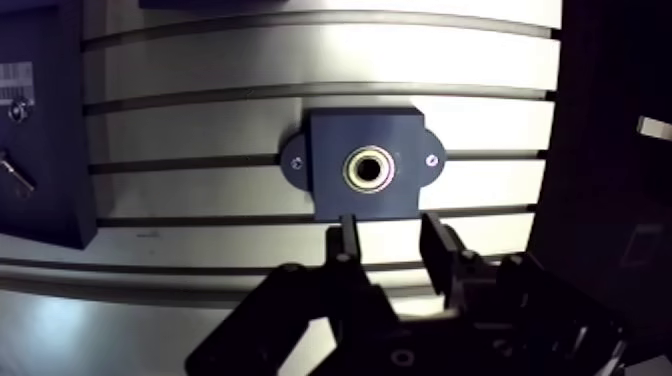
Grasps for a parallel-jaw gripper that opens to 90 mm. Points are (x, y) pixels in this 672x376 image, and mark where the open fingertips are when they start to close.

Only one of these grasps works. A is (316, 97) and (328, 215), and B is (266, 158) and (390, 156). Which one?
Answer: A

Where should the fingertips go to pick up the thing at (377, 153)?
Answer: [[349, 96], [350, 215]]

